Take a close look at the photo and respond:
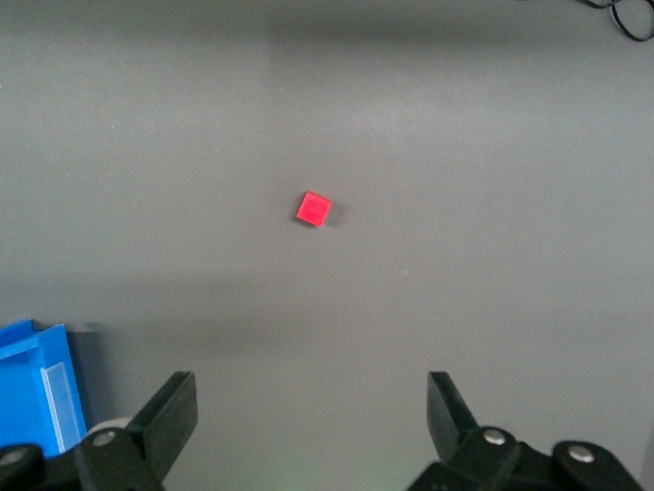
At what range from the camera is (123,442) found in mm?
104

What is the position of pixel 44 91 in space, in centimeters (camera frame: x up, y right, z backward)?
(20.7, -38.0, -52.1)

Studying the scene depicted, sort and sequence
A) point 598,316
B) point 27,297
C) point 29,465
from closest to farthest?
point 29,465 < point 27,297 < point 598,316

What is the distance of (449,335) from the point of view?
60.6cm

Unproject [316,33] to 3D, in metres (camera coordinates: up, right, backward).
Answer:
(0.283, -0.018, -0.521)

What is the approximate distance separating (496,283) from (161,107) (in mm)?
540

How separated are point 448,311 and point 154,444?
21.08 inches

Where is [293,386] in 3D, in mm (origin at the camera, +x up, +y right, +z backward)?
(-215, -56, -611)

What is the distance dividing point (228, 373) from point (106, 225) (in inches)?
11.02

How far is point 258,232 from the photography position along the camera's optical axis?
56.6 cm

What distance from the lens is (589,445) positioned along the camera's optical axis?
0.323 ft

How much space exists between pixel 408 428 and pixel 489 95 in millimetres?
517

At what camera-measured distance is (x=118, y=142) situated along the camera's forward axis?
53.7 centimetres

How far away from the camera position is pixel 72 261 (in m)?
0.563

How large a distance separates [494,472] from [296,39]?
0.548 m

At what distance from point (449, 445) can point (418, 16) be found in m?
0.551

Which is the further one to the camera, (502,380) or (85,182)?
(502,380)

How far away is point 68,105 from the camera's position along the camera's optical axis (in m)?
0.525

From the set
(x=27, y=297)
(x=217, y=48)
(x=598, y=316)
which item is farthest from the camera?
(x=598, y=316)

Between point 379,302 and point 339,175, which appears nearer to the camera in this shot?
point 339,175

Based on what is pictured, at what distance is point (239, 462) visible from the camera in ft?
2.073

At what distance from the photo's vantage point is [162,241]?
0.563 metres

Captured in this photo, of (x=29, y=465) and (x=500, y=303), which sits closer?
(x=29, y=465)
